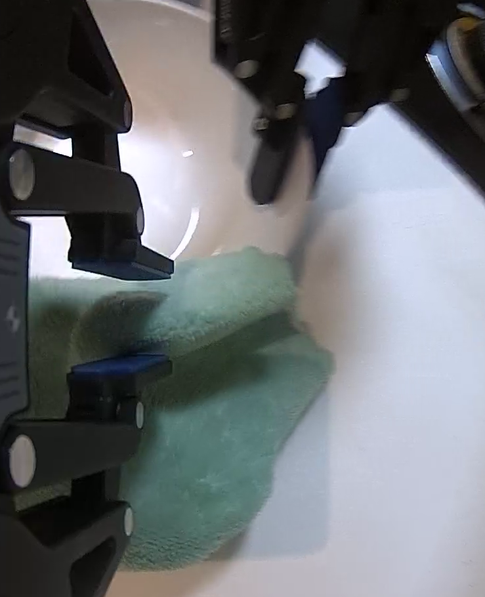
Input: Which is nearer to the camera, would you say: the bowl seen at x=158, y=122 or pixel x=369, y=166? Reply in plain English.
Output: Looking at the bowl seen at x=158, y=122 and pixel x=369, y=166, the camera sits closer to the bowl seen at x=158, y=122.
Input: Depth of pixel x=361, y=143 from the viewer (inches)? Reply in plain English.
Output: The distance between the camera and pixel x=361, y=143 comes out to 13.3 inches.
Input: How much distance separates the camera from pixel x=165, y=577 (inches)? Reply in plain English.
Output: From where the picture was taken, pixel x=165, y=577 is about 8.8 inches away.
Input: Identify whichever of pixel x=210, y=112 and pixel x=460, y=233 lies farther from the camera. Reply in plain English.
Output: Of pixel x=210, y=112 and pixel x=460, y=233, the one sitting further away is pixel x=460, y=233.
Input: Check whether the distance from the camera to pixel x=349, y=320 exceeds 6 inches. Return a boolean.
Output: true
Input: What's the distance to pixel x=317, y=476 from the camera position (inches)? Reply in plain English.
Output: Relative to the camera, pixel x=317, y=476 sits at a depth of 10.5 inches.
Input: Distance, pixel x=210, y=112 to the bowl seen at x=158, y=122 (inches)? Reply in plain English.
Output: From pixel x=210, y=112 to the bowl seen at x=158, y=122 it is 1.2 inches.
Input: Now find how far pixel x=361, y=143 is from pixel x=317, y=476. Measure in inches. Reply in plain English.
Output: Pixel x=317, y=476 and pixel x=361, y=143 sit about 9.2 inches from each other.
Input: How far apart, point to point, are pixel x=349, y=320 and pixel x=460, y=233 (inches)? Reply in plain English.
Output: The estimated distance from pixel x=460, y=233 to pixel x=349, y=320 is 5.3 inches.
